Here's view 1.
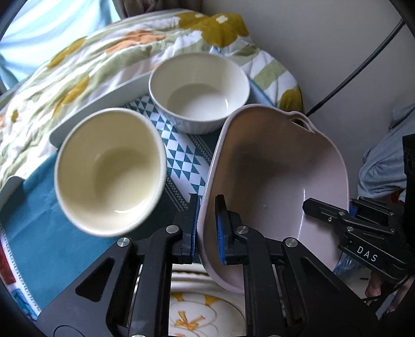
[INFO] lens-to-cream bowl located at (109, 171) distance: 15.3 centimeters.
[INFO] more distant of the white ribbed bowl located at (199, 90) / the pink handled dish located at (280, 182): The white ribbed bowl.
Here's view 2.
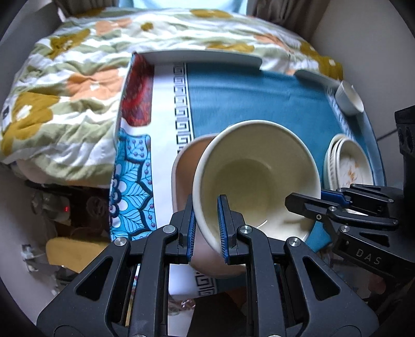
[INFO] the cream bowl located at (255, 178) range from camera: 15.7 centimeters.
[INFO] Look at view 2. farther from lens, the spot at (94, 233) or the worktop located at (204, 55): The spot at (94, 233).
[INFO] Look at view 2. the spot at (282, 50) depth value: 58.9 centimeters.
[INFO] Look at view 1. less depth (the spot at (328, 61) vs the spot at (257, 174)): The spot at (257, 174).
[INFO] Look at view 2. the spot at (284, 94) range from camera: 30.0 centimeters.
